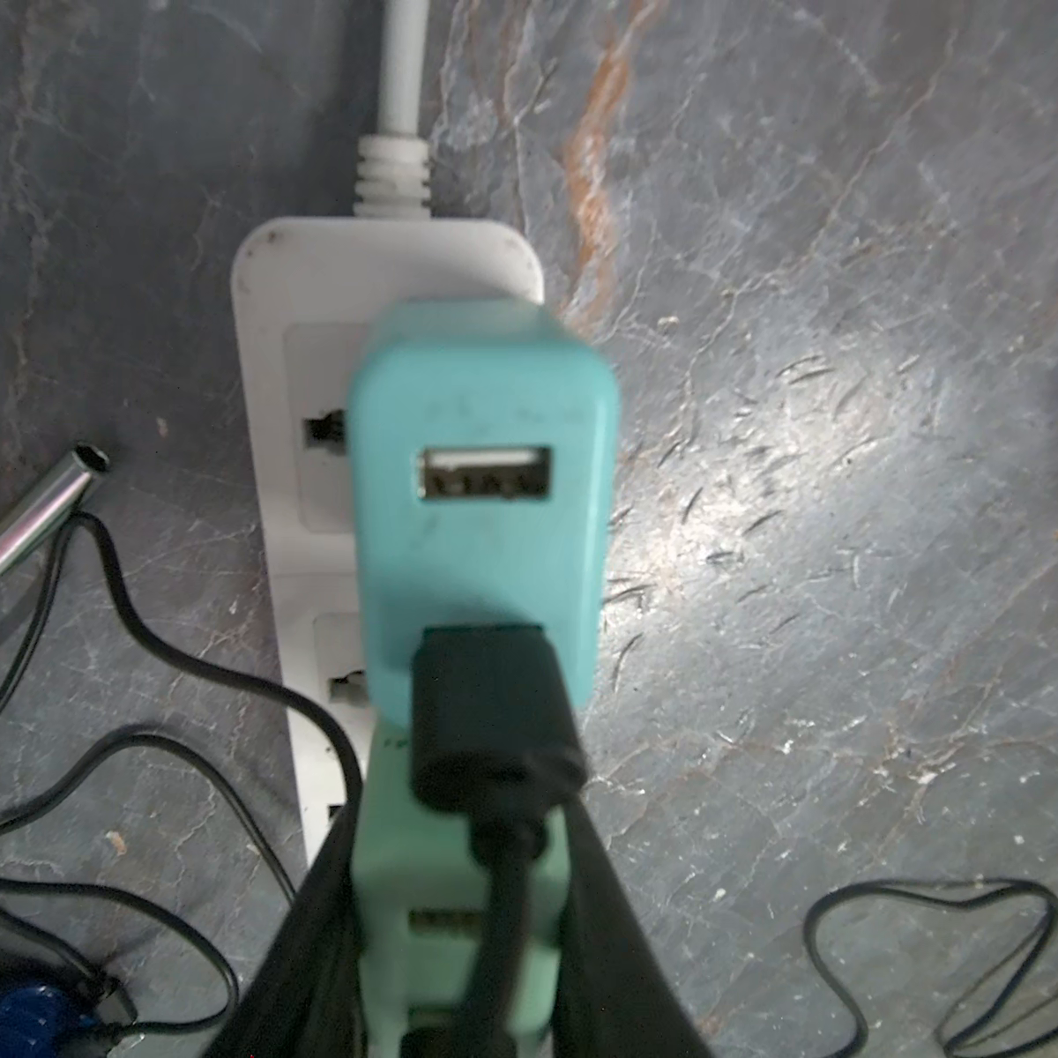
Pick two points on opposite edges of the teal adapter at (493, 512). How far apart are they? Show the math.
Actual size ≈ 2.9 cm
Opposite edges: (355, 516), (608, 509)
Size in pixels = √((608 − 355)² + (516 − 509)²) = 253 px
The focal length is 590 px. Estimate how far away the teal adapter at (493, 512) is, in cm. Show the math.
Depth = focal length × actual size ÷ size in pixels = 590 × 2.9 ÷ 253 = 6.8 cm
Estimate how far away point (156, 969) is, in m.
0.190
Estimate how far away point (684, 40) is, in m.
0.106
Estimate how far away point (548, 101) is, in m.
0.108
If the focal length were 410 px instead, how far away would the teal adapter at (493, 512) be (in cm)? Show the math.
Depth = focal length × actual size ÷ size in pixels = 410 × 2.9 ÷ 253 = 4.7 cm
